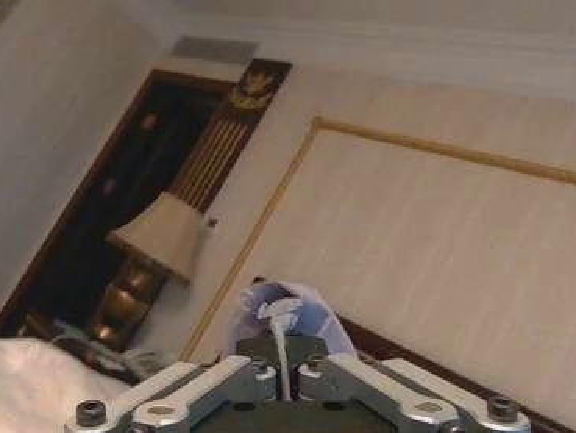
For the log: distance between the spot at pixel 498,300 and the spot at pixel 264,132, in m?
1.49
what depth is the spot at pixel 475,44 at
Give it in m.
2.63
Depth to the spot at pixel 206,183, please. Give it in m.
3.17
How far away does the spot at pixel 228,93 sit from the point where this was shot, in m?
3.42
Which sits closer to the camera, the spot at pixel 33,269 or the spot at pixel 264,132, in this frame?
spot at pixel 264,132
